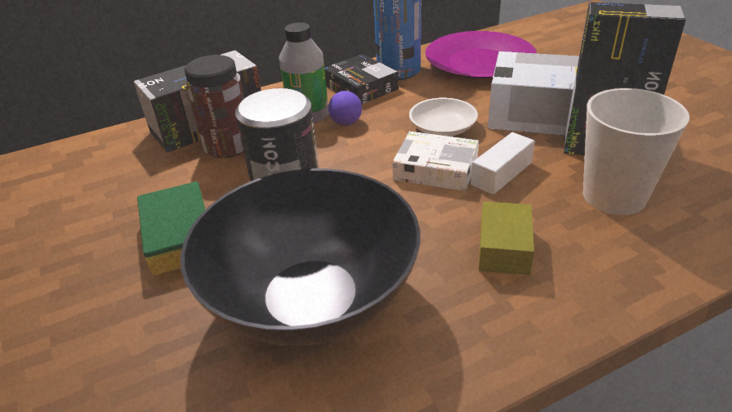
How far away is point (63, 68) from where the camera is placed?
38.38 inches

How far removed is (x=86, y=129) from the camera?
1047mm

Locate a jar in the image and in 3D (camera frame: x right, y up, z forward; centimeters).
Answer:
(216, 103), at (-16.7, 11.4, 64.8)

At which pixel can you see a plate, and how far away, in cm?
(474, 51), 88.9 cm

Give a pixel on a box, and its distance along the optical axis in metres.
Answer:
(622, 56), 0.584 metres

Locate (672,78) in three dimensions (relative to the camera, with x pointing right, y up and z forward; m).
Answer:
(0.420, 0.175, 0.797)

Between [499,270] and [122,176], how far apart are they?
0.44 m

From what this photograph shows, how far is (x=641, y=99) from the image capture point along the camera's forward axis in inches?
22.53

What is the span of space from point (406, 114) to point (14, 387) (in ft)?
1.70

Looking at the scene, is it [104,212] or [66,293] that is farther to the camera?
[104,212]

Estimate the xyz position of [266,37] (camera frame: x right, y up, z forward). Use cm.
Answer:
(-18.8, 32.0, 110.5)

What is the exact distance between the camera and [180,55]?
3.451 feet

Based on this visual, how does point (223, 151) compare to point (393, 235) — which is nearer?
point (393, 235)

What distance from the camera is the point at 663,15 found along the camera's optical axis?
1.831ft

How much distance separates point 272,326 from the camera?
15.75 inches

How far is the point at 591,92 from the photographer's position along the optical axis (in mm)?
616

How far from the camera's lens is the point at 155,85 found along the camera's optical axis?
2.290 ft

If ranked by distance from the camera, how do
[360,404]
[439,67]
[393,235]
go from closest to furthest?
[360,404], [393,235], [439,67]

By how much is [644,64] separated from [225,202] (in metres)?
0.43

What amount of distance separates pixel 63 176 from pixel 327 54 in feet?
2.07
